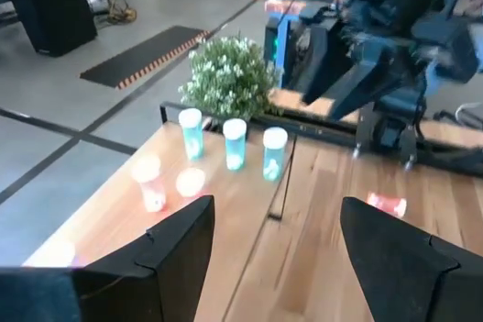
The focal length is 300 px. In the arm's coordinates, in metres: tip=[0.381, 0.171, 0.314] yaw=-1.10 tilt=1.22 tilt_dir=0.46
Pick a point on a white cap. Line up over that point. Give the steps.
White cap: pixel (276, 134)
Where the gripper would land: below the image
Offset right in the image ≈ 0.015 m
Offset up in the image ≈ 0.211 m
Image right, in the arm's axes = (cos(yaw), sin(yaw)) = (cos(-1.10), sin(-1.10)) = (0.454, -0.891)
Image up, in the arm's axes = (-sin(yaw), cos(yaw)) = (0.891, 0.454)
Move = offset right × image right + offset up × image up = 0.015 × (0.454, -0.891) + 0.211 × (0.891, 0.454) = (0.195, 0.082) m
Goal = tip + move = (0.381, 0.171) + (0.195, 0.082) = (0.576, 0.253) m
Length of the move = √(0.195² + 0.082²) = 0.212 m
Lined up already (within 0.02 m)? 0.212 ≥ 0.02, so no
